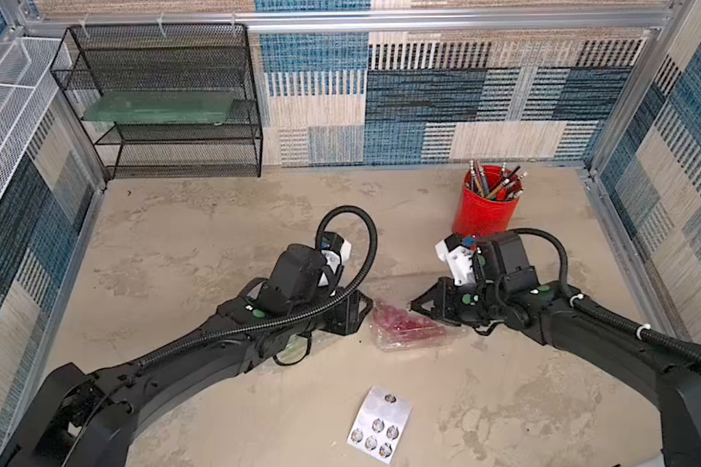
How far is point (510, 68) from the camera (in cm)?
108.3
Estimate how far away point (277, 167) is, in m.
1.262
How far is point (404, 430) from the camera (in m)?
0.837
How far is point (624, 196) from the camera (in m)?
1.173
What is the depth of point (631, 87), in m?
1.079
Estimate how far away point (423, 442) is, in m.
0.837
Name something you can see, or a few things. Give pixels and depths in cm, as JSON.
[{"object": "black wire mesh shelf", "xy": [173, 102], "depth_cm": 100.8}, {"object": "green mat on shelf", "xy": [118, 107], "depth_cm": 99.3}, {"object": "pencils in red cup", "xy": [509, 186], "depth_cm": 98.5}]
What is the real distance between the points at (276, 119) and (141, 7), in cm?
35.5
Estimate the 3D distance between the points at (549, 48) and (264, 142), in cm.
63.3
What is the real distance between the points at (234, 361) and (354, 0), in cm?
69.4
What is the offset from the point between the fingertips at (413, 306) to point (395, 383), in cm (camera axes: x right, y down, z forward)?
-2.7, 13.7, 1.6
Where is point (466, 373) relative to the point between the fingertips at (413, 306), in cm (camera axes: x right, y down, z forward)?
10.0, 12.4, 3.0
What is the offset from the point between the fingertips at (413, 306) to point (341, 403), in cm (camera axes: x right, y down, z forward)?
-12.3, 16.4, -0.5
